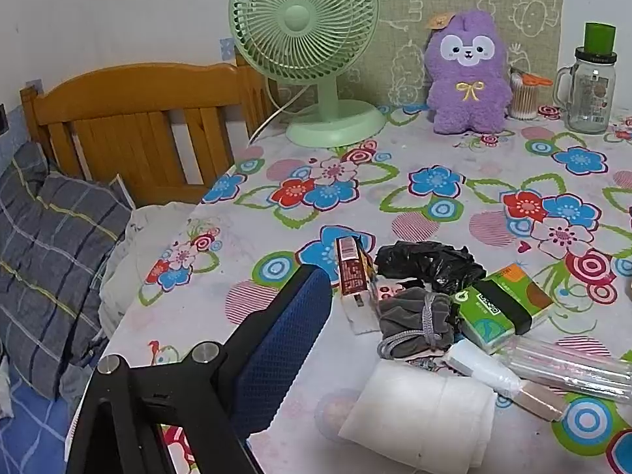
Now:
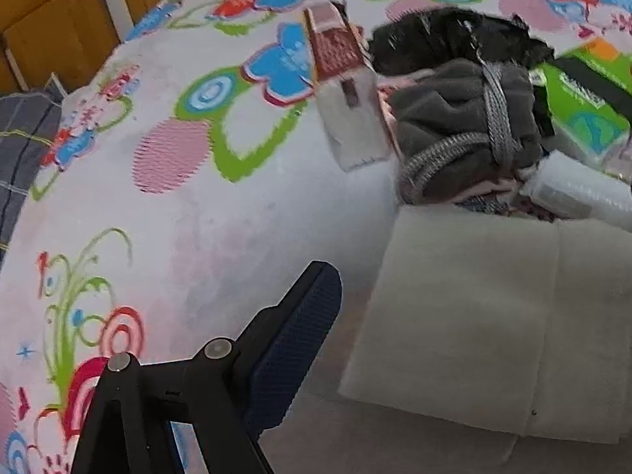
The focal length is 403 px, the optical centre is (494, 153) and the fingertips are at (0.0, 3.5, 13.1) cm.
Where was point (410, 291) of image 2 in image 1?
[376, 397]
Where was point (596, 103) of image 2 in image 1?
[494, 313]
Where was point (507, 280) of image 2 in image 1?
[417, 399]
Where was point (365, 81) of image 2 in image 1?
[367, 295]
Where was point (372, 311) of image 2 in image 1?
[357, 404]
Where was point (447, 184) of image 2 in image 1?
[403, 351]
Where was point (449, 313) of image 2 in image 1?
[390, 409]
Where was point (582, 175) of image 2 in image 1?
[472, 353]
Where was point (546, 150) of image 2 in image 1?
[457, 338]
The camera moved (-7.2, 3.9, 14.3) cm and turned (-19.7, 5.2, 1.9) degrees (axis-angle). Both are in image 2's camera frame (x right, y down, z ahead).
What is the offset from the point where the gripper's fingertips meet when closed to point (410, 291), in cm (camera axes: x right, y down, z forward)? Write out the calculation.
In image 1: (376, 397)
Lens distortion: too large to triangulate
Estimated depth ≈ 11.7 cm
Right of the camera ≈ -2.6 cm
Down from the camera ≈ 4.2 cm
Offset = (right, down, depth) - fingertips = (-2.6, 4.2, 11.7) - (0.0, 3.5, 13.1) = (-2.6, 0.7, -1.4) cm
Between the fingers? maybe
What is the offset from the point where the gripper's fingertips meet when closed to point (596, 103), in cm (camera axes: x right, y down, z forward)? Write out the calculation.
In image 1: (494, 313)
Lens distortion: small
Without the rotation = (494, 313) rotated by (19.7, -5.2, -1.9) degrees = (461, 167)
Disparity in x = 461 - 596 = -135 px
Pixels from centre = 461 - 494 = -33 px
Depth = (focal length * move right - pixels from centre * move ahead) / disparity = (403 * (-7.2) - (-33) * 14.3) / (-135) = (-2901.6 - (-471.9)) / (-135) = -2429.7 / (-135) = 18.0 cm
Right of the camera ≈ 4.7 cm
Down from the camera ≈ -2.3 cm
Offset = (right, down, depth) - fingertips = (4.7, -2.3, 18.0) - (0.0, 3.5, 13.1) = (4.7, -5.8, 4.9) cm
Between the fingers? no
